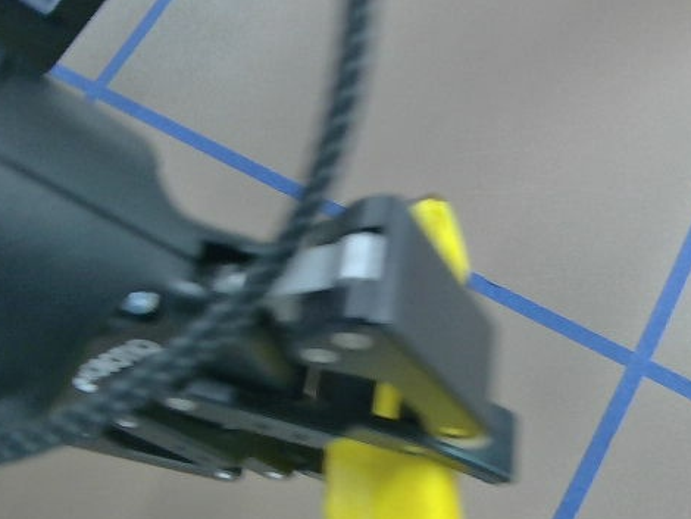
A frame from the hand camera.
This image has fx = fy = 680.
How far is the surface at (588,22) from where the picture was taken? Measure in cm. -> 45 cm.
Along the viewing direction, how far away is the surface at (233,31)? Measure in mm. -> 490 mm.
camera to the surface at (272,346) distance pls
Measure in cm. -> 14 cm.
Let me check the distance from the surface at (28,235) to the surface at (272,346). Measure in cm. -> 5 cm.
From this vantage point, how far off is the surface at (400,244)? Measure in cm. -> 11 cm.
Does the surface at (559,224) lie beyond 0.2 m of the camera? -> Yes.
